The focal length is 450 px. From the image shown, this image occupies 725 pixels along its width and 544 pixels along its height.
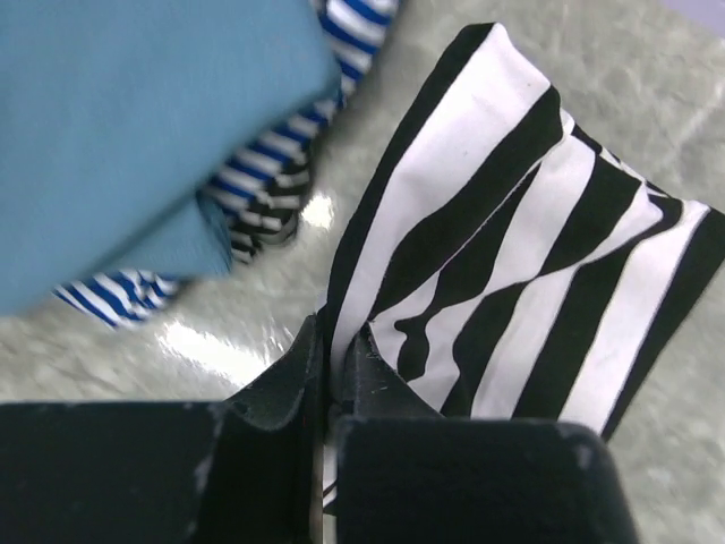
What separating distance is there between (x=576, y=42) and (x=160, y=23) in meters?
0.17

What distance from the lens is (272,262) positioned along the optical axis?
0.685ft

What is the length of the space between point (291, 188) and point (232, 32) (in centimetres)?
6.6

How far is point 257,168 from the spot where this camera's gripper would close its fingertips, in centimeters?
6.6

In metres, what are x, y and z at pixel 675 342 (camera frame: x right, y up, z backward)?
(0.153, -0.033, -0.213)

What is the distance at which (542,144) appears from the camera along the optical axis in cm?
17.2

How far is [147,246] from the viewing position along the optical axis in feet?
0.52

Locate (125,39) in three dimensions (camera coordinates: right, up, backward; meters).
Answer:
(-0.070, 0.070, -0.131)

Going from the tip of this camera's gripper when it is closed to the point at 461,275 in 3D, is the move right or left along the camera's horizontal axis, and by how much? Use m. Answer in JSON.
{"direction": "right", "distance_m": 0.048}

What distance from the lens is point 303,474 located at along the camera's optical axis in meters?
0.06

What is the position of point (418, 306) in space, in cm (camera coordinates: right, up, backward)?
(2.4, -1.3, -18.4)

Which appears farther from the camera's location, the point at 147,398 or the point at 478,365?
the point at 147,398

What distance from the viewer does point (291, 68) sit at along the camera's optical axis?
126 millimetres

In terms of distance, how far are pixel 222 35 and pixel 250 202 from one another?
0.06m

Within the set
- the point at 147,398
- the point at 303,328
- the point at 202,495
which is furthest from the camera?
the point at 147,398

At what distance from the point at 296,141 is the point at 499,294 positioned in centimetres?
10.6

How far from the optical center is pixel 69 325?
212mm

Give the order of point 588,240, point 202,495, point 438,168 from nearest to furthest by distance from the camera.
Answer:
1. point 202,495
2. point 438,168
3. point 588,240

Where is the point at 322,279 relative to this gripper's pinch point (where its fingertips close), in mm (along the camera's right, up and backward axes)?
(-12, 16, -61)

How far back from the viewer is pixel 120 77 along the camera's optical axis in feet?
0.44

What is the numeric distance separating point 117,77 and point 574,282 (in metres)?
0.19

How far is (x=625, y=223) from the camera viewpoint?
0.19 meters

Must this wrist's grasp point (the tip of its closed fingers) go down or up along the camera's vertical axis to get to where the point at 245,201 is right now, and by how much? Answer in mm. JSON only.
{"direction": "up", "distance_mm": 46}

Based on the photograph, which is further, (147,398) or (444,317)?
(147,398)

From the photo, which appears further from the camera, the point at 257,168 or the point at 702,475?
the point at 702,475

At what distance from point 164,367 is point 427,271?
0.14m

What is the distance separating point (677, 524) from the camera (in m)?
0.22
